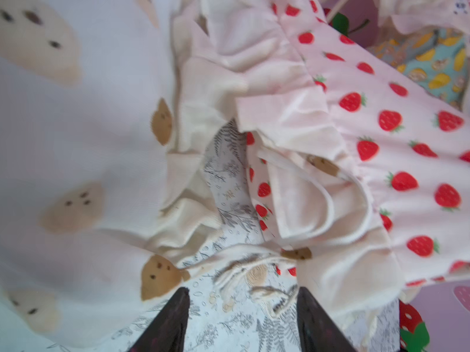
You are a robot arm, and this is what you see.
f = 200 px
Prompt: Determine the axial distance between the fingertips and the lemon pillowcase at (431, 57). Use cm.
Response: 21.2 cm.

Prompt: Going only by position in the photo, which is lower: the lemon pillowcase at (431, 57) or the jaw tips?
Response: The jaw tips.

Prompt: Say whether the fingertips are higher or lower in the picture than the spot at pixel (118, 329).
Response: Higher.

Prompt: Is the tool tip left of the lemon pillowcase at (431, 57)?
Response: Yes.

